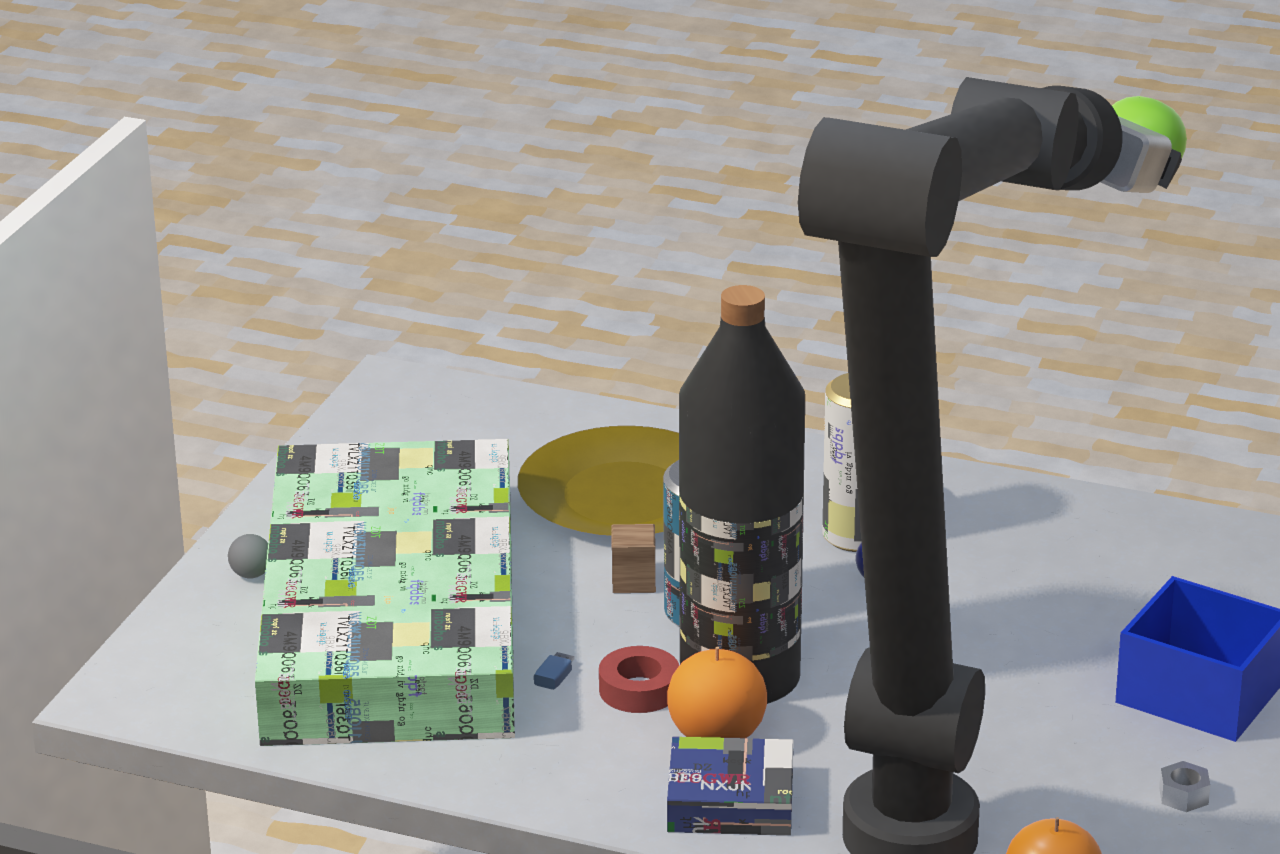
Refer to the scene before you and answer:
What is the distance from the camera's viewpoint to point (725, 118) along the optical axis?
16.737 ft

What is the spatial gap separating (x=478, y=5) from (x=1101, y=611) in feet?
10.21

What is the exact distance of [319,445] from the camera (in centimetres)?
265.4

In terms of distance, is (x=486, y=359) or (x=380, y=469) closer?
(x=380, y=469)

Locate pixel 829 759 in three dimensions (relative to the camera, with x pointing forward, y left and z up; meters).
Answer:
(2.382, -0.133, -0.233)

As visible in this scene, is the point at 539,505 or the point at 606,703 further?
the point at 539,505

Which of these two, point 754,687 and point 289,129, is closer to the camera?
point 754,687

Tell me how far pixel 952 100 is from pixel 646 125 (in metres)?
0.47

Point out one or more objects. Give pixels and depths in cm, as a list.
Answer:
- bottle [742, 497]: 235.0 cm

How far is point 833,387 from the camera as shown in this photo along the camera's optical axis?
256.9 centimetres

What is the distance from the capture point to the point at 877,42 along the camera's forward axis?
534.2 centimetres

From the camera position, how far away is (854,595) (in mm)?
2565

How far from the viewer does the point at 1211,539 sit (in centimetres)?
262.9

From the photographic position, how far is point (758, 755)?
7.676 ft

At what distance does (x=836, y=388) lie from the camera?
2568 millimetres

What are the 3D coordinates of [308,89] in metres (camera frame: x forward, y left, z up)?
(5.205, 0.508, 0.517)

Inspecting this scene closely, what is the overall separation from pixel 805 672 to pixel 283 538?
403 mm

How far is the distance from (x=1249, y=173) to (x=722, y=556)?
271.5 centimetres
